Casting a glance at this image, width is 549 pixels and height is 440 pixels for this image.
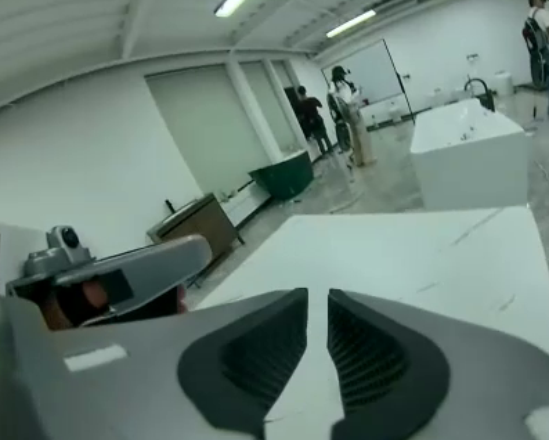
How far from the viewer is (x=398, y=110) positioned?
439.5 cm

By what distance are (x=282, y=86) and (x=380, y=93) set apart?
254.9cm

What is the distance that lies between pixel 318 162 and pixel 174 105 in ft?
10.402

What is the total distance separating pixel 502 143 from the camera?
0.752 metres

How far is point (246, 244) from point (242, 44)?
3.698 metres

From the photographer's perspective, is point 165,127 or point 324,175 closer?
point 165,127

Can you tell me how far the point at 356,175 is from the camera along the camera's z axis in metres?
2.995

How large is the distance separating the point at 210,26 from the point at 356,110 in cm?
267.4

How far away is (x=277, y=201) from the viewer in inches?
148.12

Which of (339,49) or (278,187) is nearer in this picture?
(278,187)

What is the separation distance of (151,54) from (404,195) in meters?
3.849

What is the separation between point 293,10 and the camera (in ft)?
8.969

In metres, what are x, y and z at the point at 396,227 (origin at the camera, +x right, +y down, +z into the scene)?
(0.291, 0.025, 0.451)

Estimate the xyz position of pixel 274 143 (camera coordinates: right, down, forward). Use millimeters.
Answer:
(-37, -1544, 4092)

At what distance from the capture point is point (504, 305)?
0.585 ft

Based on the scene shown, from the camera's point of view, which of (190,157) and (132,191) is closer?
(132,191)

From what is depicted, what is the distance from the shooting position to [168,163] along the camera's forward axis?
9.181 feet

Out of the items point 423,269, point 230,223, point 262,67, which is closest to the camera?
point 423,269

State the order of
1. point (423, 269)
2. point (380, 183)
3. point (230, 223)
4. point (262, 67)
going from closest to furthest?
point (423, 269), point (380, 183), point (230, 223), point (262, 67)

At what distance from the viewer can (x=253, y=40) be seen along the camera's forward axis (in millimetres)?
3451

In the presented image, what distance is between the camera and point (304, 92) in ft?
13.994

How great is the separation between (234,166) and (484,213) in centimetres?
370.4

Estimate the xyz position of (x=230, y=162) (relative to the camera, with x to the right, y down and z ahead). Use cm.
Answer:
(-79.6, -98.6, 363.5)
